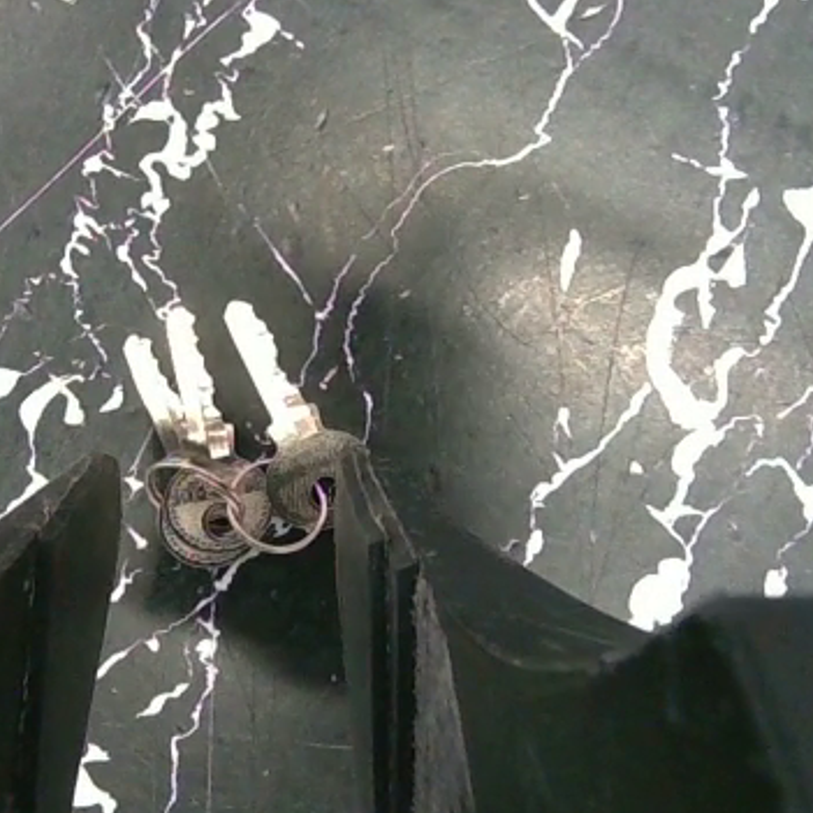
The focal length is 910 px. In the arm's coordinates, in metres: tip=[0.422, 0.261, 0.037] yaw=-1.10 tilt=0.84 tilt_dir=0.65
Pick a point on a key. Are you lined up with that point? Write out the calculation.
Key: pixel (306, 450)
Going straight down, the gripper lands at: (246, 452)
Offset right in the picture ≈ 0.011 m
Offset up in the picture ≈ 0.000 m
Picture right, in the arm's axes = (cos(yaw), sin(yaw)) = (cos(-1.10), sin(-1.10)) = (0.454, -0.891)
Picture up, in the arm's axes = (-sin(yaw), cos(yaw)) = (0.891, 0.454)
Move = offset right × picture right + offset up × picture up = 0.011 × (0.454, -0.891) + 0.000 × (0.891, 0.454) = (0.005, -0.010) m
Goal = tip + move = (0.422, 0.261) + (0.005, -0.010) = (0.427, 0.251) m
Length of the move = √(0.005² + (-0.010)²) = 0.011 m
Lined up (within 0.02 m)? 0.011 < 0.02, so yes
